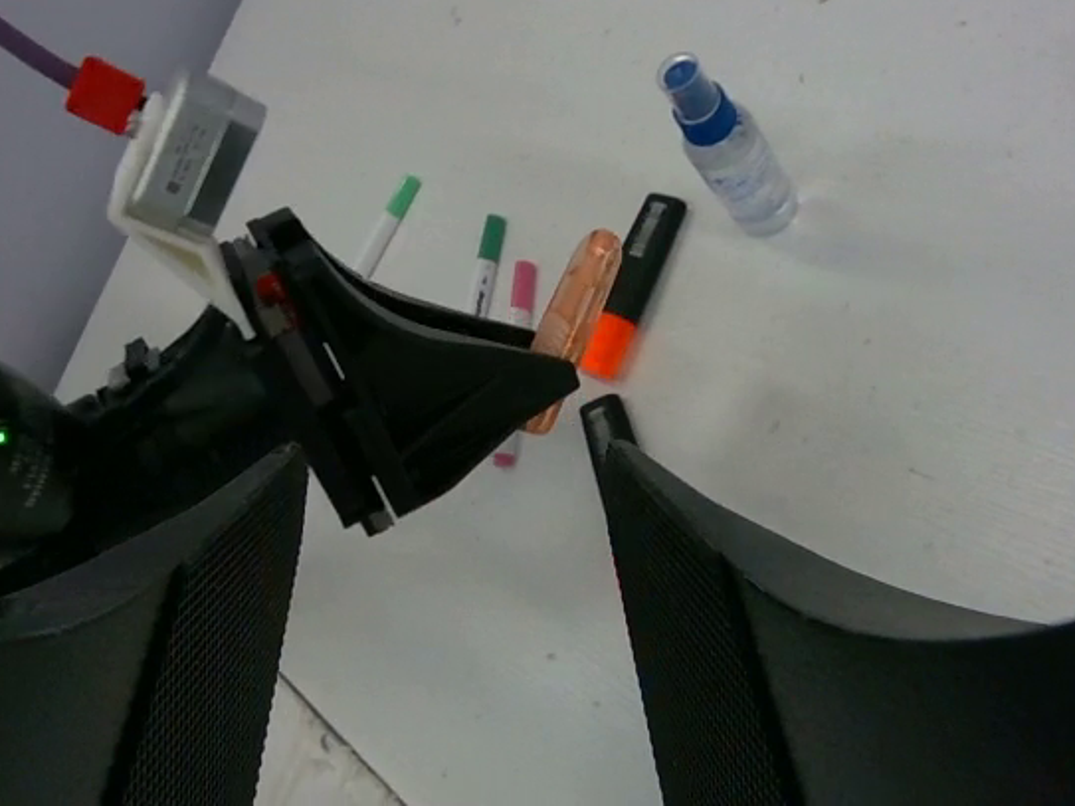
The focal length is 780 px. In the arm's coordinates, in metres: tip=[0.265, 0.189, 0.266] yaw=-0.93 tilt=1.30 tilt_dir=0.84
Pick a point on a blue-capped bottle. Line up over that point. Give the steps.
Blue-capped bottle: pixel (727, 147)
Spot straight below the gripper: (802, 547)
Error right in the image: about 0.015 m (as if seen from straight overhead; perspective puts the point's pixel left of the landing spot)
Error up in the image: about 0.155 m
Image right, in the arm's axes = (cos(yaw), sin(yaw)) = (cos(-0.93), sin(-0.93)) = (0.598, -0.802)
Image up, in the arm's axes = (-sin(yaw), cos(yaw)) = (0.802, 0.598)
Move = error right * image right + error up * image up = 0.015 * (0.598, -0.802) + 0.155 * (0.802, 0.598) = (0.133, 0.081) m
Goal = tip + move = (0.265, 0.189) + (0.133, 0.081) = (0.398, 0.270) m
Distance to move = sqrt(0.133^2 + 0.081^2) = 0.156 m
Lined up before the move (within 0.02 m)? 0.156 >= 0.02, so no
